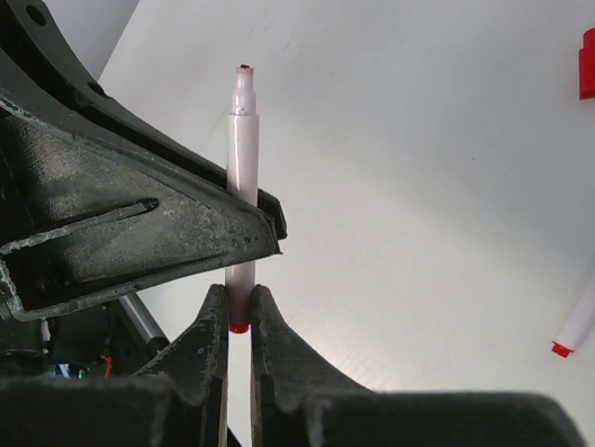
Q1. For an observer opposite the camera and looking at it, does the white pen at (242, 166) appear to the left of the red cap at (557, 348)?
A1. no

Q2. If the red cap at (557, 348) were dragged vertically to the bottom of the photo, would the bottom-left quarter contain it?
A2. no

Q3. Reading the image line by line, starting at the top like a page of text, which of the white pen at (242, 166) or the red cap at (557, 348) comes earlier?
A3. the white pen

Q4. If this were one lens of a stereo pair, which would show the larger disparity between left and right images: the red cap at (557, 348) or the white pen at (242, 166)?
A4. the white pen

